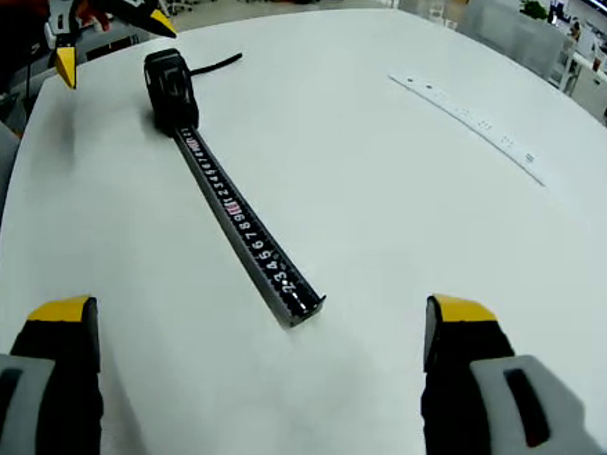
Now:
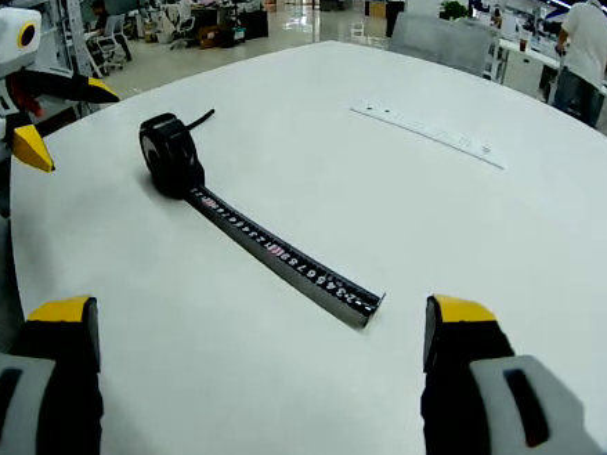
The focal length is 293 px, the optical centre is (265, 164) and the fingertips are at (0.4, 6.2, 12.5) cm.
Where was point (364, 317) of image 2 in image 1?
[293, 315]
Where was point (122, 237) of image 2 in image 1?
[104, 163]
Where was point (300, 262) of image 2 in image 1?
[252, 228]
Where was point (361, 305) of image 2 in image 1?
[296, 300]
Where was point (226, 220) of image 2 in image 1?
[199, 165]
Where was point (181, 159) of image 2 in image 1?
[173, 95]
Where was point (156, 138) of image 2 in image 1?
[154, 72]
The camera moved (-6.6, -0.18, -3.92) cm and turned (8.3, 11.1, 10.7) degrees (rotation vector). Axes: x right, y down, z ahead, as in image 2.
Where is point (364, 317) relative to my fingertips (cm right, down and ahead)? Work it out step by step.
In image 1: (293, 315)
Lens distortion: too large to triangulate
Estimated depth: about 18.5 cm
Right of the camera: about 7.2 cm
Down from the camera: about 11.2 cm
Offset = (right, down, depth) - fingertips = (7.2, 11.2, 18.5) - (0.4, 6.2, 12.5) = (6.8, 5.0, 6.0) cm
Would the fingertips close on that exact spot? no
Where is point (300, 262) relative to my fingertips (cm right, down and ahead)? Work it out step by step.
In image 1: (252, 228)
Lens distortion: small
Corrected for the turn = (252, 228) rotated by (-8.3, -11.1, -10.7) degrees = (210, 283)
Disparity in x = 210 - 300 = -90 px
Pixels from centre = 210 - 265 = -55 px
Depth = (focal length * move right - pixels from centre * move ahead) / disparity = (293 * (-6.6) - (-55) * (-3.92)) / (-90) = (-1933.8 - 215.6) / (-90) = -2149.4 / (-90) = 23.9 cm
Right of the camera: about 3.0 cm
Down from the camera: about 8.4 cm
Offset = (right, down, depth) - fingertips = (3.0, 8.4, 23.9) - (0.4, 6.2, 12.5) = (2.6, 2.2, 11.4) cm
Would the fingertips close on that exact spot? no
